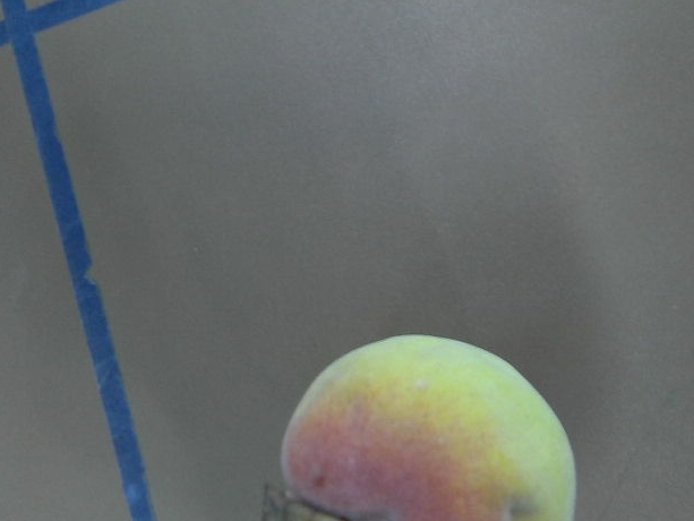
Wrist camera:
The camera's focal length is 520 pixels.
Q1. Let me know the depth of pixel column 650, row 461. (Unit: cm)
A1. 18.3 cm

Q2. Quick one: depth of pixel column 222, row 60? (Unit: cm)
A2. 20.2 cm

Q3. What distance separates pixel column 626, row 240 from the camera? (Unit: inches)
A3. 7.3 in

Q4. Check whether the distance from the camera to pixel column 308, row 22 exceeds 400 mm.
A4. No

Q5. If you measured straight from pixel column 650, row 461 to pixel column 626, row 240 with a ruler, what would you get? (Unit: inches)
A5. 3.1 in

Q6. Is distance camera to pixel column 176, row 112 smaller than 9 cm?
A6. No

